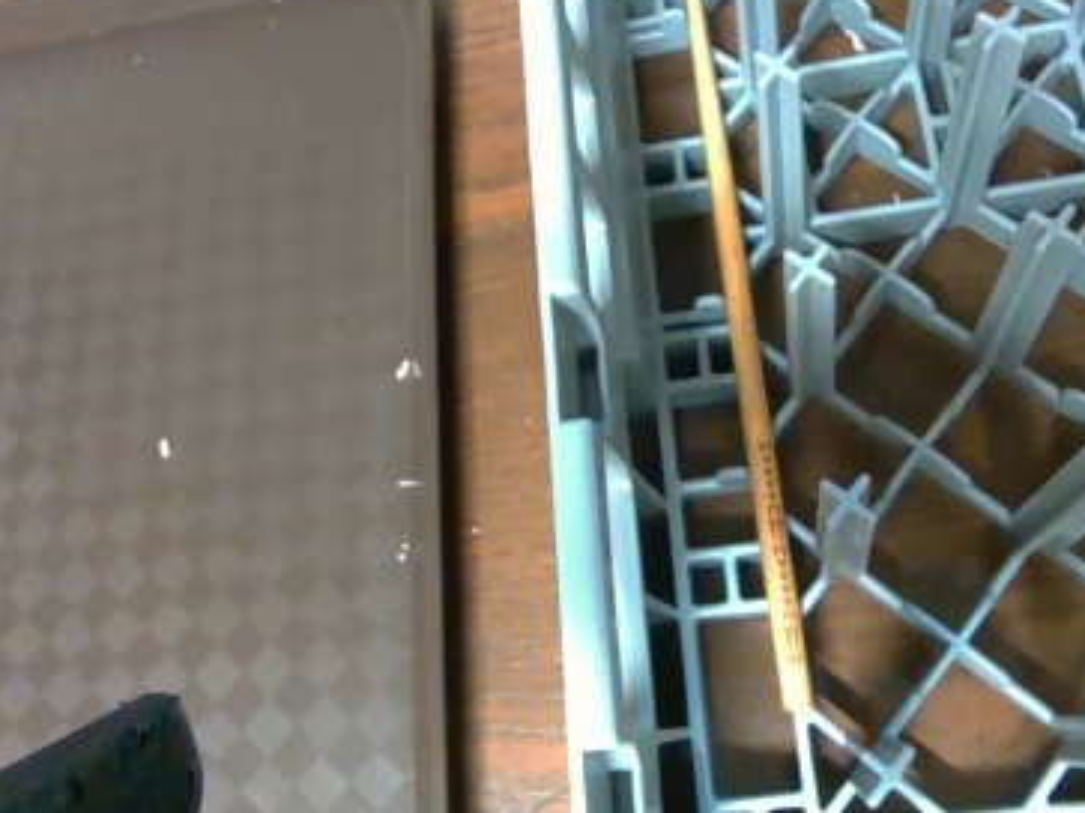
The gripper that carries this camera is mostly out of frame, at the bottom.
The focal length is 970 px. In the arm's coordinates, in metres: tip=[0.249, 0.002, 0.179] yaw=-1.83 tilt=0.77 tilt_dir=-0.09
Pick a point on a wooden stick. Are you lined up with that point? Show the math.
Wooden stick: at (745, 351)
Where the gripper would land if lowered straight down: (767, 762)
Gap right in the image: about -0.001 m
Gap up in the image: about 0.113 m
Image right, in the arm's axes = (cos(yaw), sin(yaw)) = (cos(-1.83), sin(-1.83)) = (-0.256, -0.967)
Image up, in the arm's axes = (-sin(yaw), cos(yaw)) = (0.967, -0.256)
Move = gap right * image right + gap up * image up = -0.001 * (-0.256, -0.967) + 0.113 * (0.967, -0.256) = (0.110, -0.028) m
Target = tip + move = (0.249, 0.002) + (0.110, -0.028) = (0.359, -0.026) m
Distance to move = sqrt(0.110^2 + (-0.028)^2) = 0.114 m
Lined up (within 0.02 m)? 0.114 >= 0.02, so no
